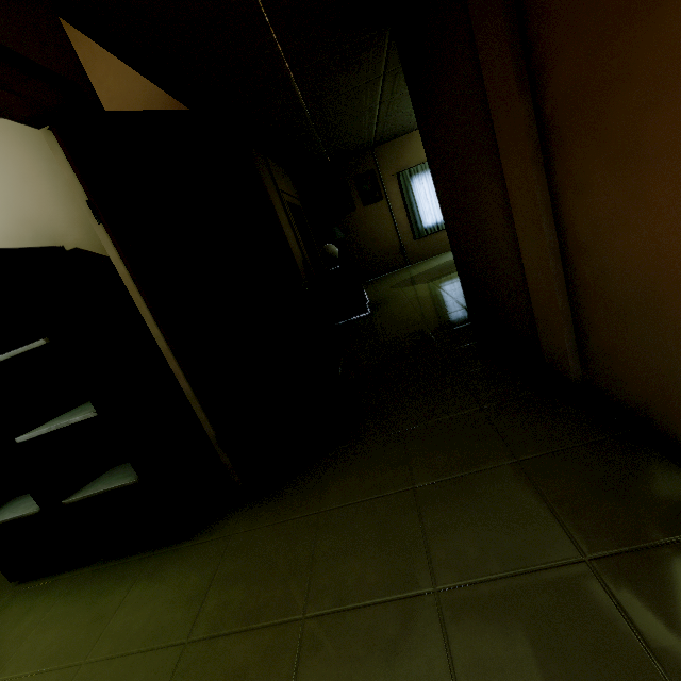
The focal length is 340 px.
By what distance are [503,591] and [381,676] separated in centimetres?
46

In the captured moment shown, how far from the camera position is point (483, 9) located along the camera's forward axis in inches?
58.2

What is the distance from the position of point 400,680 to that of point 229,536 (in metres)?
1.12

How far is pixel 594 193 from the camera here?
1266 mm

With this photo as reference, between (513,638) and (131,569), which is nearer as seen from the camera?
(513,638)

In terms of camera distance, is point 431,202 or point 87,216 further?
point 431,202

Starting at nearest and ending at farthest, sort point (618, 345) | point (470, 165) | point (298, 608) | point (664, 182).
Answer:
point (664, 182), point (298, 608), point (618, 345), point (470, 165)

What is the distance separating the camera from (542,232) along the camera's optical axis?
1620mm

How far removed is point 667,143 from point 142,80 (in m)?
5.79

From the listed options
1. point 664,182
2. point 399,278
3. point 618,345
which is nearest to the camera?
point 664,182

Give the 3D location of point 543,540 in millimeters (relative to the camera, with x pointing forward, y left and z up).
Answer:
(1215, -723, -712)

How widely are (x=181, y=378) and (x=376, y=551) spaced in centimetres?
129

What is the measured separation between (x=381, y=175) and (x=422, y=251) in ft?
6.70

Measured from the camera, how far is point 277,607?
4.41 feet

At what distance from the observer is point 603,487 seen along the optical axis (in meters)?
1.31

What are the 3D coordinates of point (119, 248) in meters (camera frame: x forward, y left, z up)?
(1.60, 1.04, 0.43)

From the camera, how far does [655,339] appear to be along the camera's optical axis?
1207 millimetres

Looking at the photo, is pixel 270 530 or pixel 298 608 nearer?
pixel 298 608

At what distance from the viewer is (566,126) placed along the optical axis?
1291 mm

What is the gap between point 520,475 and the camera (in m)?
1.51

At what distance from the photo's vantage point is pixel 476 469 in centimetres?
163

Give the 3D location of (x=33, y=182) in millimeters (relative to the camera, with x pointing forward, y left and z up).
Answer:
(1708, 1540, 793)

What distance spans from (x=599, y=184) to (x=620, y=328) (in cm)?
57
